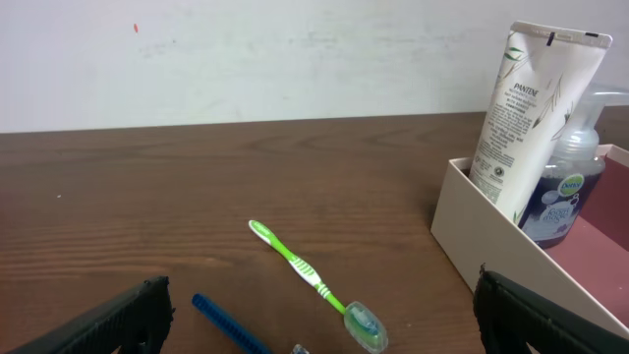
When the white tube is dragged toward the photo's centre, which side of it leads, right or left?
left

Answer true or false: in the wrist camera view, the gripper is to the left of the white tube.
true

